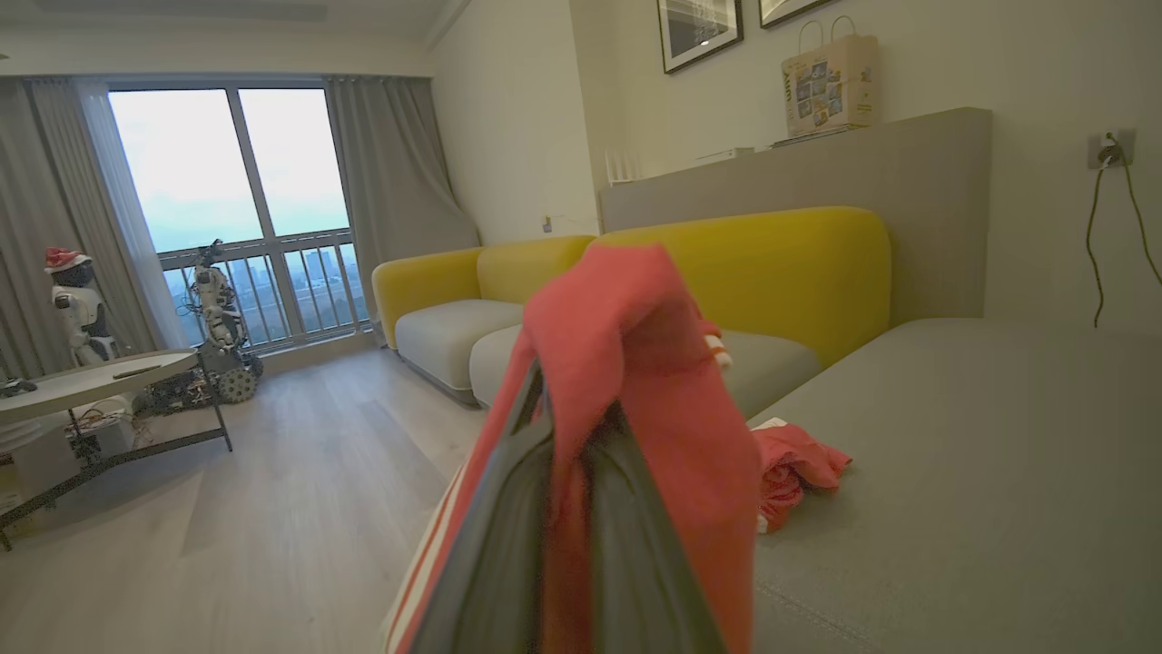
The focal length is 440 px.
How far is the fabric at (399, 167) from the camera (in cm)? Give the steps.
Real size ≈ 77.6 cm
Edge pixels: (343, 179), (444, 158)
Apparent size = √((444 − 343)² + (179 − 158)²) = 103 px
Depth = focal length × real size / apparent size = 440 × 77.6 / 103 = 331.5 cm
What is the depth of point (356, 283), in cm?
359.7
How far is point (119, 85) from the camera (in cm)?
272.3
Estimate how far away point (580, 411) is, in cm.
8.2
